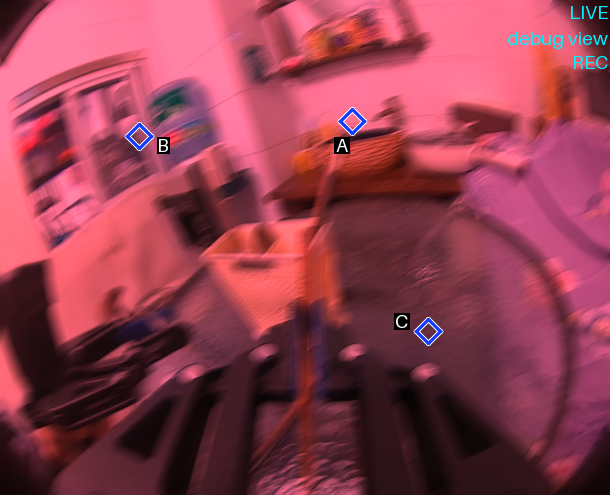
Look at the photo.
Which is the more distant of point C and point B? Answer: Point B sits farther back.
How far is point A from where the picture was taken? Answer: Depth: 1.079m.
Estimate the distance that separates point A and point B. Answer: Best guess: 1.145m.
